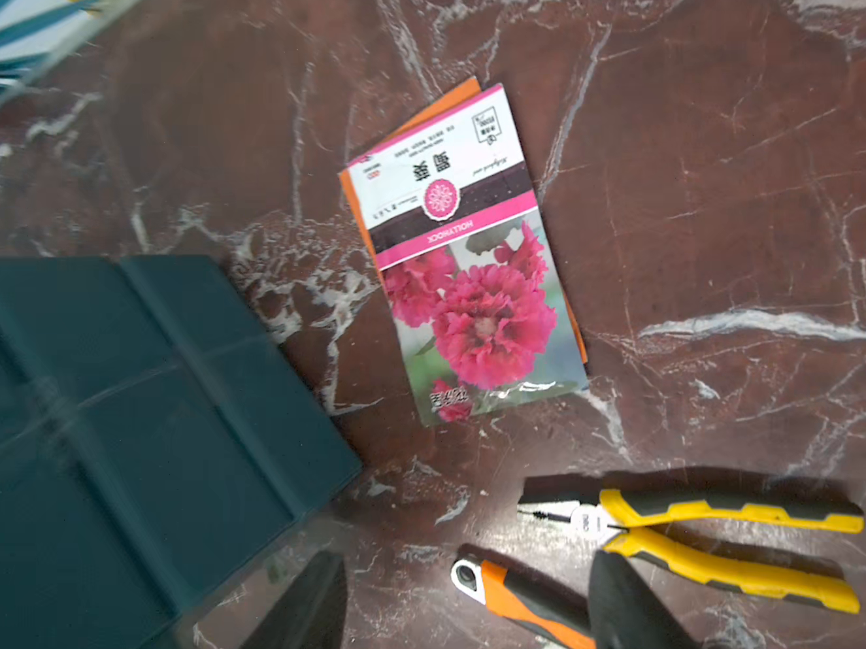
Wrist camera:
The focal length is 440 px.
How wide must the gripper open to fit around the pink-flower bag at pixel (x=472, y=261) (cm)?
11.3 centimetres
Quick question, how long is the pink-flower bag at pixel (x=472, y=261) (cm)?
18.3 centimetres
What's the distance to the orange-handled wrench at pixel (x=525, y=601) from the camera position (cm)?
28.8 centimetres
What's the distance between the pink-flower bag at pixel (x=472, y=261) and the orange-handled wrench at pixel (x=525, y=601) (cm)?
21.0 centimetres
